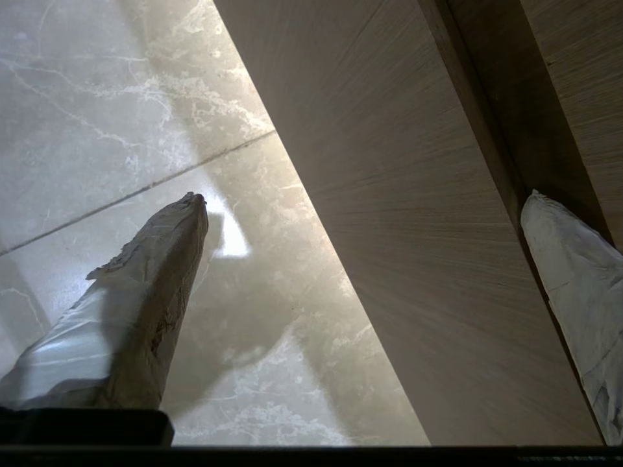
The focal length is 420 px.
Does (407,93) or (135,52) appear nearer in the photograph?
(407,93)

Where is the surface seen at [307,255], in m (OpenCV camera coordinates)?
(-0.005, 0.032, 0.593)

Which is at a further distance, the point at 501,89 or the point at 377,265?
the point at 377,265

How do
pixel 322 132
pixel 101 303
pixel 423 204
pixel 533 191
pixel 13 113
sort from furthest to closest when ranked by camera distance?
pixel 13 113
pixel 322 132
pixel 423 204
pixel 533 191
pixel 101 303

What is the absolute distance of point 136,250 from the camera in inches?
3.74

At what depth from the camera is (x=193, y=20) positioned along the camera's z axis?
557 millimetres

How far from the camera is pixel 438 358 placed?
23.2 centimetres

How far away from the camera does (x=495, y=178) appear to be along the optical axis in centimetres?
11.5

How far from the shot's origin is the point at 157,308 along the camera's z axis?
8.6 centimetres

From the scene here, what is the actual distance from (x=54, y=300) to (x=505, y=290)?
554 mm

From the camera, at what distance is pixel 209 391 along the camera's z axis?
0.57 metres

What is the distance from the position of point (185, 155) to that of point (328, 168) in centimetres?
35.1

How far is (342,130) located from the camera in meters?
0.21

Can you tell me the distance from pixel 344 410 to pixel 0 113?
591 millimetres

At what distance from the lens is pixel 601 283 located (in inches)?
3.08

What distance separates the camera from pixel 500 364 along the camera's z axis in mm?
166

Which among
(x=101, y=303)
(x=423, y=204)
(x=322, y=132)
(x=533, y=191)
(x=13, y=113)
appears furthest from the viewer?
(x=13, y=113)

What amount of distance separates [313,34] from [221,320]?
1.486 feet

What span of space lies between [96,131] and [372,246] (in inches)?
17.36

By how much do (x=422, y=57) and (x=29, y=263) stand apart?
1.836ft

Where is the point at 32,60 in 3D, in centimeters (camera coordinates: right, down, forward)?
(-34.0, -21.1, 52.1)

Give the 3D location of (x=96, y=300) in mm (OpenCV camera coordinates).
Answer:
(-41, 13, 82)
